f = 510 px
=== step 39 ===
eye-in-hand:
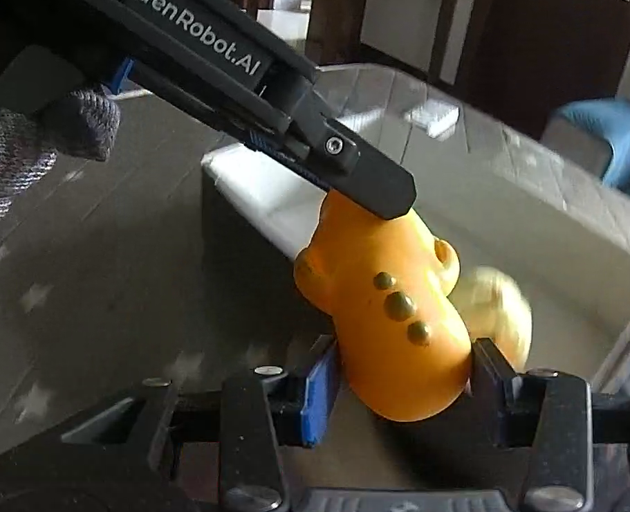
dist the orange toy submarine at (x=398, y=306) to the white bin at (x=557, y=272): 27.9 centimetres.
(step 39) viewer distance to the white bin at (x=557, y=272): 35.6 centimetres.
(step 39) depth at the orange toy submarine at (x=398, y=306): 12.7 centimetres.
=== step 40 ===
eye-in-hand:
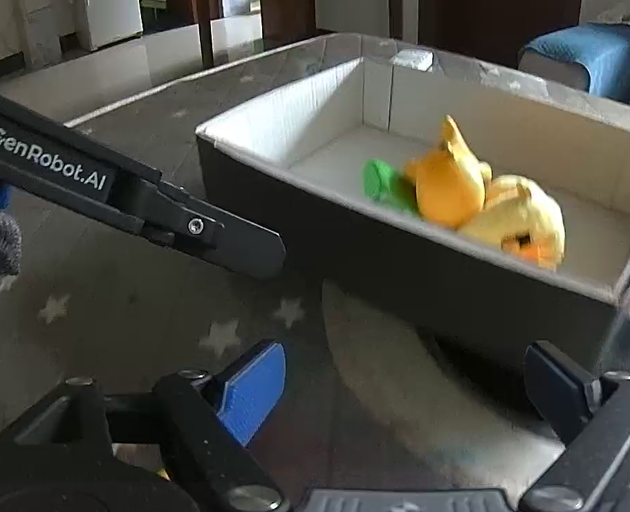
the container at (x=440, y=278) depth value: 23.8 centimetres.
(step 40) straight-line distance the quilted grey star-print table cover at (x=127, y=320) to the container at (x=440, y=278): 19.3 centimetres.
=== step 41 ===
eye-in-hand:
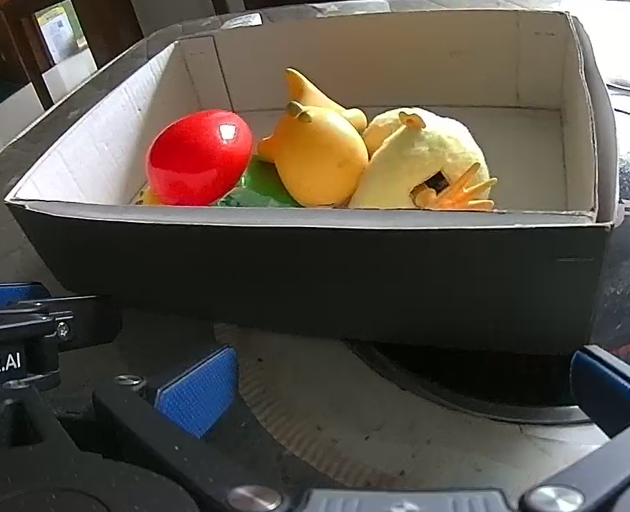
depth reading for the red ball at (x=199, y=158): 23.2 centimetres.
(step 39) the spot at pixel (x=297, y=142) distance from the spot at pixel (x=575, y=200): 47.1 centimetres.
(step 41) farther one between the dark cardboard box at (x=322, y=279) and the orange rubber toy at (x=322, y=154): The orange rubber toy.
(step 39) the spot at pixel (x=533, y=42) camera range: 218.6 centimetres.
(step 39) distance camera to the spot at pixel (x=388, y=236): 15.8 centimetres.
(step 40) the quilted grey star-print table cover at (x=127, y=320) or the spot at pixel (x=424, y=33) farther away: The spot at pixel (x=424, y=33).
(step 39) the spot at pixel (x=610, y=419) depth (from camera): 7.6 centimetres.
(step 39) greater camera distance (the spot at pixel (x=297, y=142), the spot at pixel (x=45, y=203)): The spot at pixel (x=45, y=203).
